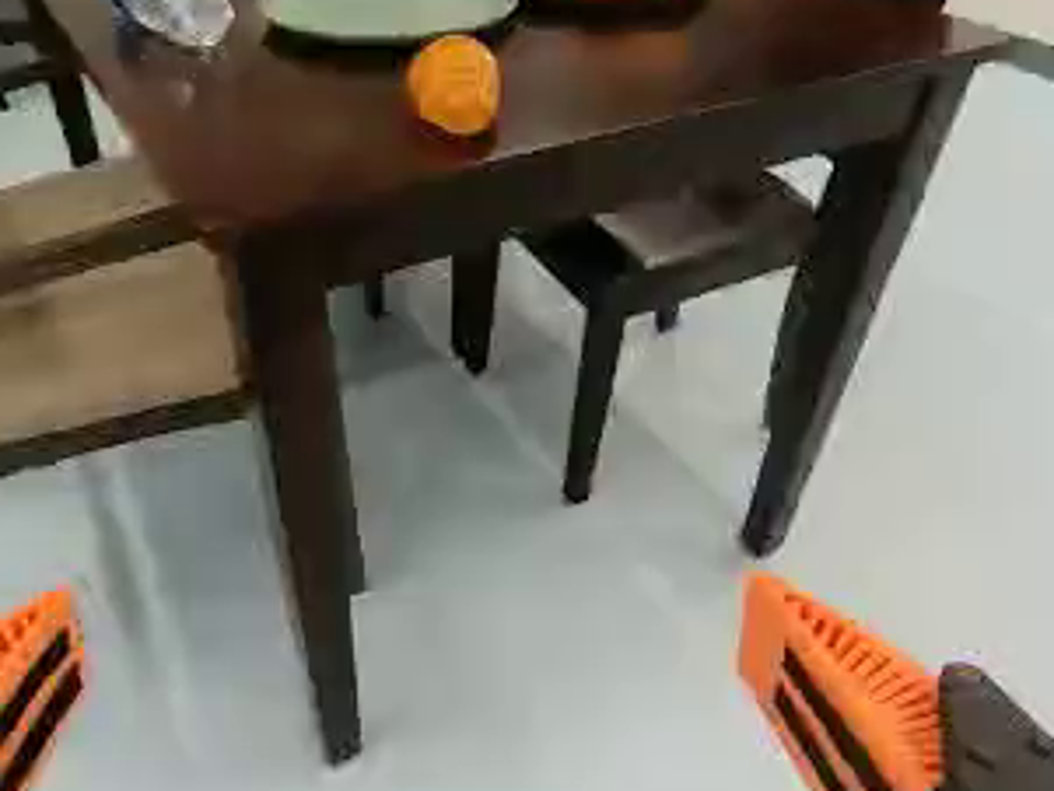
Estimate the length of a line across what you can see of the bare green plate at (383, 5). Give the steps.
True size ≈ 24.8 cm
Edges: (260, 5), (516, 5)
Apparent size = 516 − 260 = 256 px
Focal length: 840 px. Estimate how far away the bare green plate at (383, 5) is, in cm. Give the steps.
Depth = focal length × true size / apparent size = 840 × 24.8 / 256 = 81.4 cm
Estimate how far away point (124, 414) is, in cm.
86.6
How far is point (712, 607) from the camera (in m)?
1.128
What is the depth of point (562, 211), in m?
0.636
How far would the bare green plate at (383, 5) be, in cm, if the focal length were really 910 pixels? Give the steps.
Depth = focal length × true size / apparent size = 910 × 24.8 / 256 = 88.2 cm
